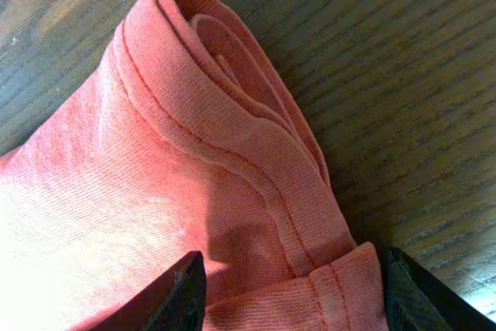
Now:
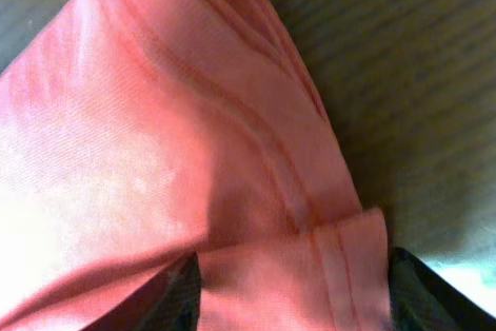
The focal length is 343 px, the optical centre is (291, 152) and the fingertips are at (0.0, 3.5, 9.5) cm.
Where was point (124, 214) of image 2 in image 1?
[136, 269]
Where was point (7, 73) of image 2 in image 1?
[34, 141]
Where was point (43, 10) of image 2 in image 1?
[70, 79]
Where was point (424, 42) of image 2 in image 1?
[425, 109]
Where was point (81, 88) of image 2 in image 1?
[100, 158]
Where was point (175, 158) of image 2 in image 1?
[184, 217]
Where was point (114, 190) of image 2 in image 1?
[127, 248]
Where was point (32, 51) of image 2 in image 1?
[56, 121]
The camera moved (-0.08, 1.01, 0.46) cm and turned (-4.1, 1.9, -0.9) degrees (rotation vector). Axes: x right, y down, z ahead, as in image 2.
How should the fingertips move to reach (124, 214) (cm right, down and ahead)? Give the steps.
Same point in image 1: (136, 269)
Lens distortion: small
With the camera's turn undone = (136, 269) rotated by (4.1, -1.9, 0.9) degrees = (124, 241)
Disparity in y = 241 - 214 = 27 px
Pixels from centre = 241 - 152 = 89 px
Depth = (focal length · move down - pixels from centre · move ahead) / disparity = (343 · 1.01 - 89 · 0.46) / 27 = (346.43 - 40.94) / 27 = 305.49 / 27 = 11.3 cm
Right of the camera = (x - centre x) · depth / focal length = (124 - 291) · 11.3 / 343 = -5.5 cm
Down from the camera = (y - centre y) · depth / focal length = (214 - 152) · 11.3 / 343 = 2.0 cm
From the fingertips = (right, down, depth) - fingertips = (-5.5, 2.0, 11.3) - (0.0, 3.5, 9.5) = (-5.5, -1.5, 1.8) cm
Between the fingers? no
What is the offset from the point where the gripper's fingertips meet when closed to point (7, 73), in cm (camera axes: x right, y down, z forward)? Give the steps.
Same point in image 1: (34, 141)
Lens distortion: small
With the camera's turn undone = (34, 141) rotated by (4.1, -1.9, 0.9) degrees = (15, 111)
Disparity in y = 111 - 73 = 38 px
Pixels from centre = 111 - 152 = -41 px
Depth = (focal length · move down - pixels from centre · move ahead) / disparity = (343 · 1.01 - (-41) · 0.46) / 38 = (346.43 - (-18.86)) / 38 = 365.29 / 38 = 9.6 cm
Right of the camera = (x - centre x) · depth / focal length = (7 - 291) · 9.6 / 343 = -7.9 cm
Down from the camera = (y - centre y) · depth / focal length = (73 - 152) · 9.6 / 343 = -2.2 cm
From the fingertips = (right, down, depth) - fingertips = (-7.9, -2.2, 9.6) - (0.0, 3.5, 9.5) = (-7.9, -5.7, 0.1) cm
Between the fingers? no
